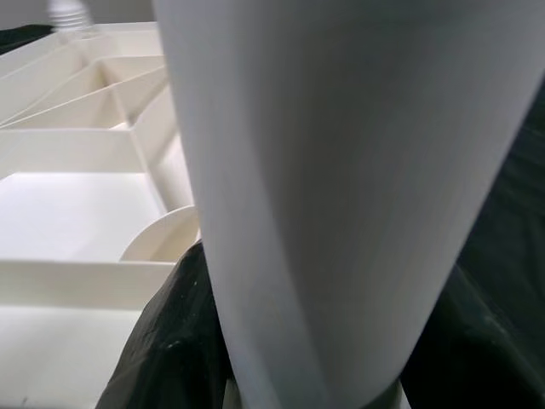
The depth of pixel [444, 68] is 4.3 centimetres.
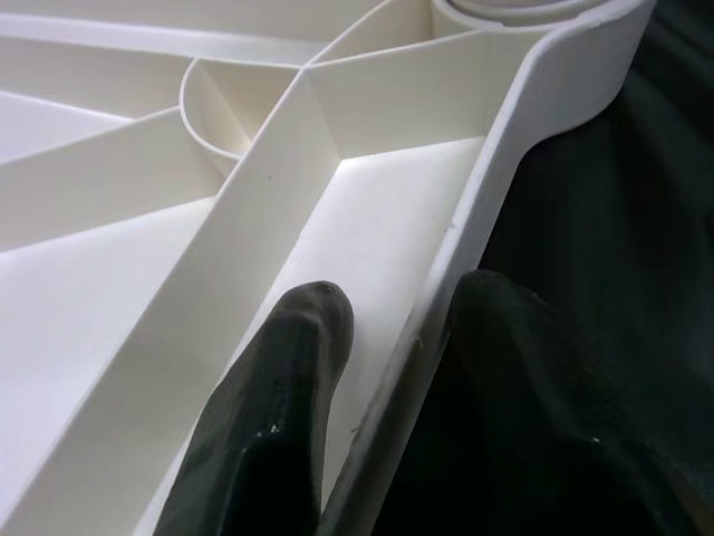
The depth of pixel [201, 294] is 11.8 centimetres.
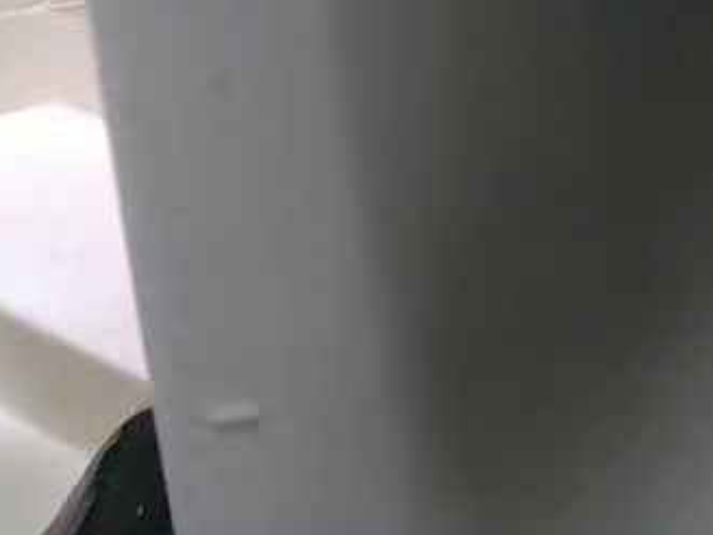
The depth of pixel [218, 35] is 5.4 centimetres.
